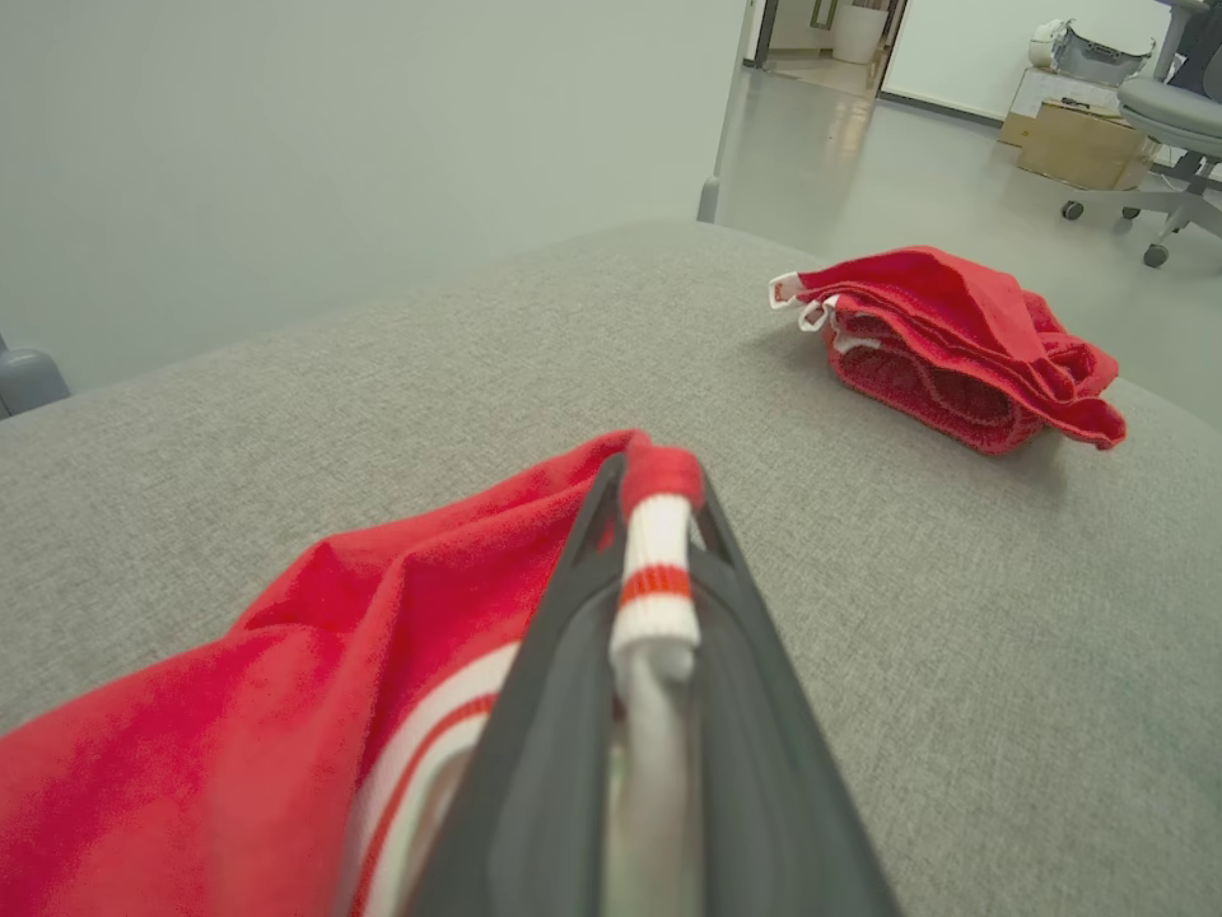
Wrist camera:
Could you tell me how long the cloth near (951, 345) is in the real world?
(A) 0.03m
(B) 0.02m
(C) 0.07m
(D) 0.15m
D
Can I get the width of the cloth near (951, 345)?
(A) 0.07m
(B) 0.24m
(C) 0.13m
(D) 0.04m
A
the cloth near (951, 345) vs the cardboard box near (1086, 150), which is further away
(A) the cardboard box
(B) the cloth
A
